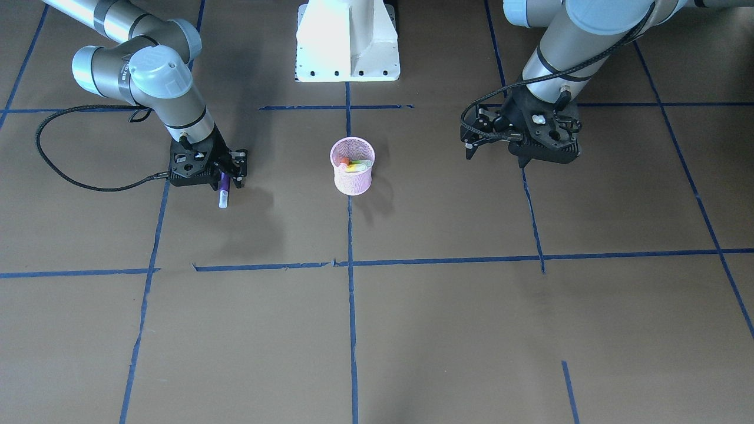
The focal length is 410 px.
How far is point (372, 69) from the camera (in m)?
1.025
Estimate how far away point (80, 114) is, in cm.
95.5
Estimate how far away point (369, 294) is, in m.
0.809
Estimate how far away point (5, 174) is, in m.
0.878
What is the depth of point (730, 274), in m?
0.861
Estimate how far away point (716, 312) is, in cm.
82.2
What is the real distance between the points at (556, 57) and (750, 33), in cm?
117.2
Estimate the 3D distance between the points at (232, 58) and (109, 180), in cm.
42.0
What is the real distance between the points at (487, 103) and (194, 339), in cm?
84.5
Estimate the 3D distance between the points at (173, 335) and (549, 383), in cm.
70.5
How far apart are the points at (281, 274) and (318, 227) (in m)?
0.126
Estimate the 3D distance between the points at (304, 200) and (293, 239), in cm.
9.2
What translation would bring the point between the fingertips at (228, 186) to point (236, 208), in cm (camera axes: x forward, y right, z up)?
-0.9, 2.0, -4.6
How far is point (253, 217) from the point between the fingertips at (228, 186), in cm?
9.0
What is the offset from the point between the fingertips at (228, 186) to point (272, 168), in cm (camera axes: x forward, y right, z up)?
3.5, 8.6, 4.4
